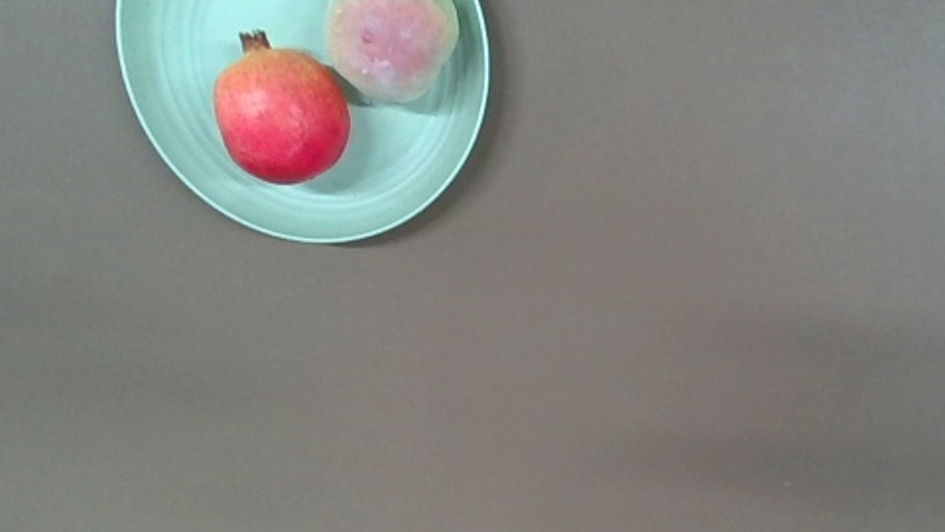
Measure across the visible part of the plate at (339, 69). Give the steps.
Actual size ~ 22.7 cm
Endpoints: (123, 69), (489, 69)
Size in pixels = 489 - 123 = 366 px
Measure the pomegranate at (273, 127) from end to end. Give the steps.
Actual size ~ 6.8 cm
Endpoints: (251, 172), (309, 56)
Size in pixels = sqrt((309 - 251)**2 + (172 - 56)**2) = 130 px
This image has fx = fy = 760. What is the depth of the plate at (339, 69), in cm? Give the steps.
Distance = focal length * actual size / size in pixels = 760 * 22.7 / 366 = 47.1 cm
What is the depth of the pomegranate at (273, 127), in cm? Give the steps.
Distance = focal length * actual size / size in pixels = 760 * 6.8 / 130 = 39.8 cm
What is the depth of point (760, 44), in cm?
49.1
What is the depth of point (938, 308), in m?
0.546
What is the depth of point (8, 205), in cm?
51.6
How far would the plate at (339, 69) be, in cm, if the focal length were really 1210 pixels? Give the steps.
Distance = focal length * actual size / size in pixels = 1210 * 22.7 / 366 = 75.0 cm
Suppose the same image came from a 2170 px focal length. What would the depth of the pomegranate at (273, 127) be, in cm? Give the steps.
Distance = focal length * actual size / size in pixels = 2170 * 6.8 / 130 = 113.5 cm
